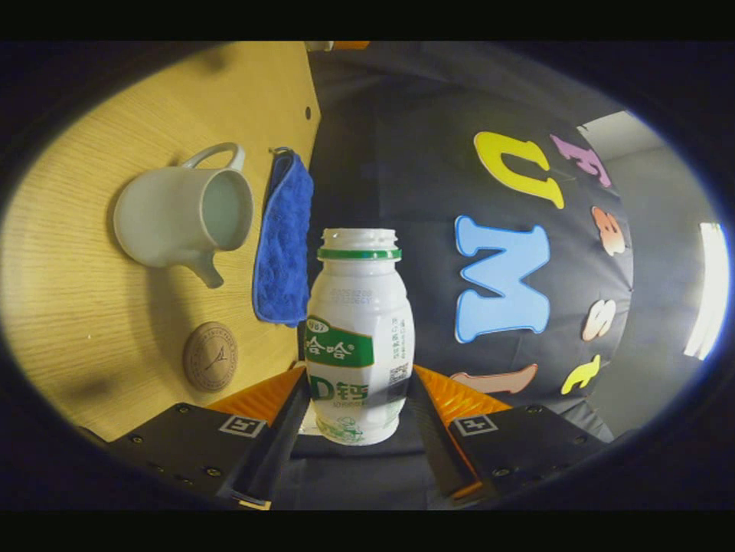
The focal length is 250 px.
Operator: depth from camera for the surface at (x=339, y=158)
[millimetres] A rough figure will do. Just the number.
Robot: 637
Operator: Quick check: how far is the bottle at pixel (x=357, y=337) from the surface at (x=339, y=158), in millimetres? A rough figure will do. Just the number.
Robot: 673
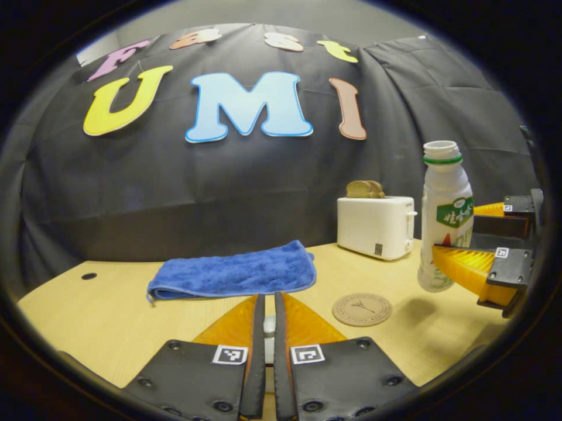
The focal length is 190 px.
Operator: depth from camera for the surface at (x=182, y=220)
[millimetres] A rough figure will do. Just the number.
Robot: 407
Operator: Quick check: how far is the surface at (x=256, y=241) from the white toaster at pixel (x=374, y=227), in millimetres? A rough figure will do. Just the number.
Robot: 292
